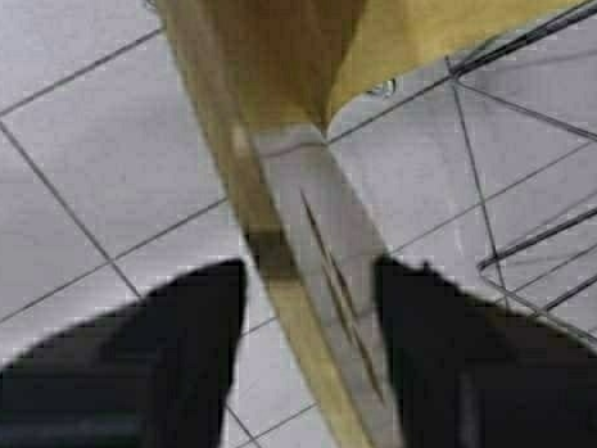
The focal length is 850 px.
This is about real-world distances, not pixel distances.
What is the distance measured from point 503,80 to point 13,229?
2.308 feet

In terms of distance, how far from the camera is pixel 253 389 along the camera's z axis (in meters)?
1.456

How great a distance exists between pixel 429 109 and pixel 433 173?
12.1 centimetres

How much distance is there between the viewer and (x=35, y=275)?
1144 mm

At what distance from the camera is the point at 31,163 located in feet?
3.404

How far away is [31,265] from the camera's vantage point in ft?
3.711

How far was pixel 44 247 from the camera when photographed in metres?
1.120

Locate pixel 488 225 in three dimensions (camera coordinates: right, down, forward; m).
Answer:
(0.319, 0.002, 1.412)

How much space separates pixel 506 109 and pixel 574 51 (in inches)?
4.96

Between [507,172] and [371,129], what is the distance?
28.5 cm

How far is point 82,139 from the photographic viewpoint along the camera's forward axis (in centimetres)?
104.1

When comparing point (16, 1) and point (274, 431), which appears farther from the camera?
point (274, 431)

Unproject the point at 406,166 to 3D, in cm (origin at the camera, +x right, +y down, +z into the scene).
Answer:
(16.0, -8.6, 125.6)

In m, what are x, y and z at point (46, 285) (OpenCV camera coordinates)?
(-0.342, 0.084, 1.163)

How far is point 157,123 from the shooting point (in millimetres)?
1065

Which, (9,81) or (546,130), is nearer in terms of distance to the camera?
(9,81)

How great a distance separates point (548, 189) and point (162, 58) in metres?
0.713

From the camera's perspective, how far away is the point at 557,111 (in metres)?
1.293

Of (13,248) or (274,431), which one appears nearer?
(13,248)

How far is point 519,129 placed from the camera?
1.289 metres

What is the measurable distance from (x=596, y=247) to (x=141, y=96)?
0.954 metres
